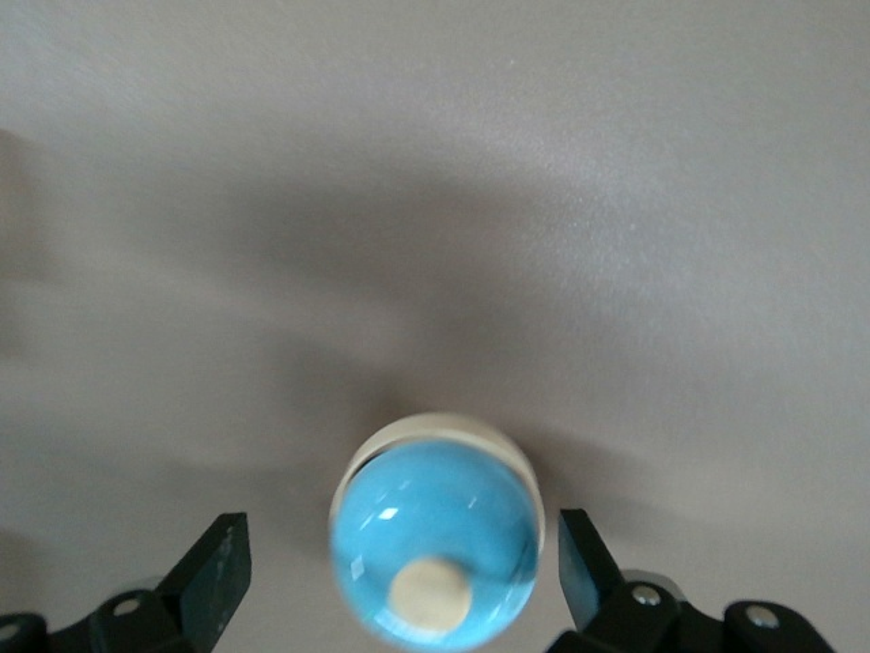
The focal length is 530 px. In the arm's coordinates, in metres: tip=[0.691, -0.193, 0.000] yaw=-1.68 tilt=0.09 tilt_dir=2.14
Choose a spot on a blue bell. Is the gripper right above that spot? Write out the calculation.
Blue bell: at (438, 546)
Going straight down, the gripper lands at: (403, 520)
Offset right in the picture: about 0.013 m
Offset up in the picture: about 0.015 m (measured parallel to the ground, though from here the point appears below the landing spot)
Picture right, in the arm's axes = (cos(yaw), sin(yaw)) = (cos(-1.68), sin(-1.68)) = (-0.109, -0.994)
Picture up, in the arm's axes = (-sin(yaw), cos(yaw)) = (0.994, -0.109)
Move = offset right * picture right + offset up * picture up = 0.013 * (-0.109, -0.994) + 0.015 * (0.994, -0.109) = (0.013, -0.015) m
Goal = tip + move = (0.691, -0.193) + (0.013, -0.015) = (0.704, -0.208) m
Distance to move = sqrt(0.013^2 + (-0.015)^2) = 0.01985 m
Lined up (within 0.02 m)? 0.01985 < 0.02, so yes
